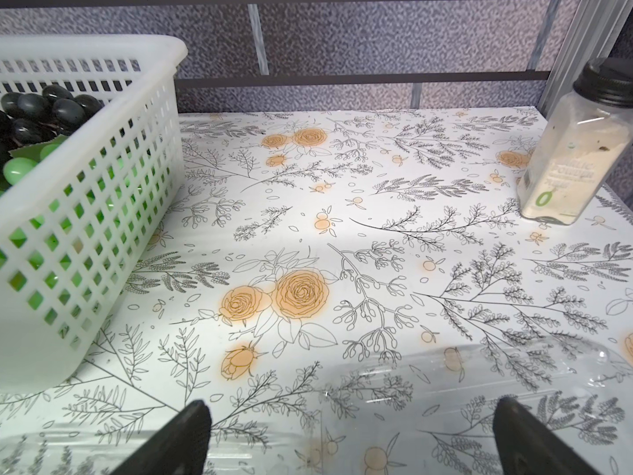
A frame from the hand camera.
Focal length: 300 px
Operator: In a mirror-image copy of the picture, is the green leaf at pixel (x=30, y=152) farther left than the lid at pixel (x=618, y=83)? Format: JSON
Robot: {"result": "no"}
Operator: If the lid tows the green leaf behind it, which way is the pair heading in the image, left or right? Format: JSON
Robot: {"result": "right"}
